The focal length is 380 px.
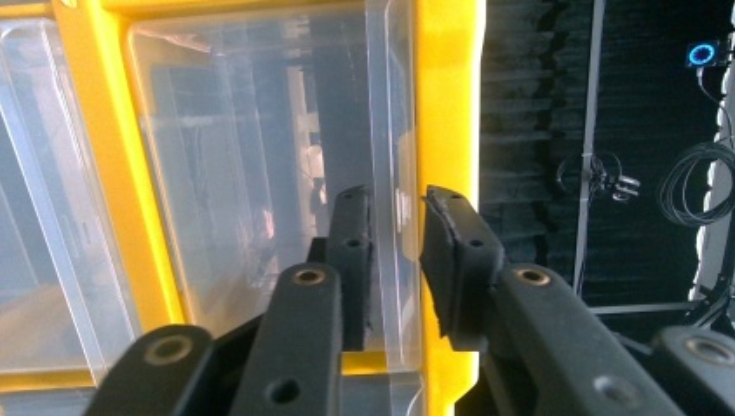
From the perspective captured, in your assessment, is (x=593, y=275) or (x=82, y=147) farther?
(x=593, y=275)

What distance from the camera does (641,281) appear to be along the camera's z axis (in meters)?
2.057

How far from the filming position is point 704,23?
70.14 inches

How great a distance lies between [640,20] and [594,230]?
3.405ft

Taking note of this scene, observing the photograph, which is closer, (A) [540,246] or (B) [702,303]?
(B) [702,303]

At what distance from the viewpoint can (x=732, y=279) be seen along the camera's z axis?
1.120m

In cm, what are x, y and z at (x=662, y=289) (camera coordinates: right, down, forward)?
(161.8, 44.8, 206.1)

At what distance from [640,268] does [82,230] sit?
2503mm

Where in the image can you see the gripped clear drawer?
(262, 174)

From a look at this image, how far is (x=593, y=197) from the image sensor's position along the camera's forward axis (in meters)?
1.951

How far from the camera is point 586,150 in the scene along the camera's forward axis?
6.161ft

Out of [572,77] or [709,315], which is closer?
[709,315]

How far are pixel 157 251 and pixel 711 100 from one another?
250.9cm

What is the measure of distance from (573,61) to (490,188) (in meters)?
0.723

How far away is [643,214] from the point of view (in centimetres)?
196.9

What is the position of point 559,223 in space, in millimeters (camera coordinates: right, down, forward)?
(1007, 82, 1976)

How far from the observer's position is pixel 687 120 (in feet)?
6.085

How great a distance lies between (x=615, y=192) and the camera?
6.076 feet
